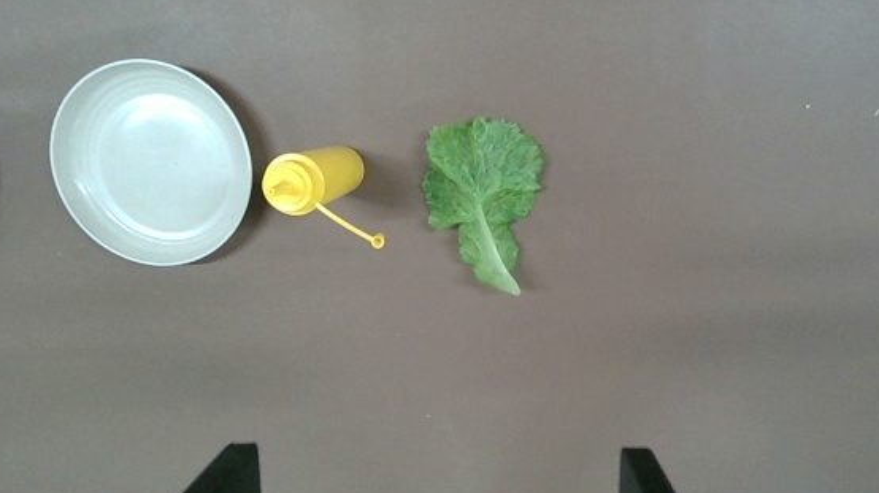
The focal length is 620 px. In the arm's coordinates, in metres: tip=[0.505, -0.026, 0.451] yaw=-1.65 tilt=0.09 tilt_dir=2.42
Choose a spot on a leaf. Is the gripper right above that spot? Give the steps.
Leaf: pixel (483, 183)
Going straight down, the gripper lands at: (494, 217)
Gap right in the image ≈ -0.010 m
Gap up in the image ≈ 0.033 m
Image right, in the arm's axes = (cos(yaw), sin(yaw)) = (cos(-1.65), sin(-1.65)) = (-0.079, -0.997)
Image up, in the arm's axes = (-sin(yaw), cos(yaw)) = (0.997, -0.079)
Move = gap right * image right + gap up * image up = -0.010 * (-0.079, -0.997) + 0.033 * (0.997, -0.079) = (0.034, 0.007) m
Goal = tip + move = (0.505, -0.026) + (0.034, 0.007) = (0.539, -0.019) m
Length of the move = sqrt(0.034^2 + 0.007^2) = 0.035 m
Lined up (within 0.02 m)? 0.035 >= 0.02, so no
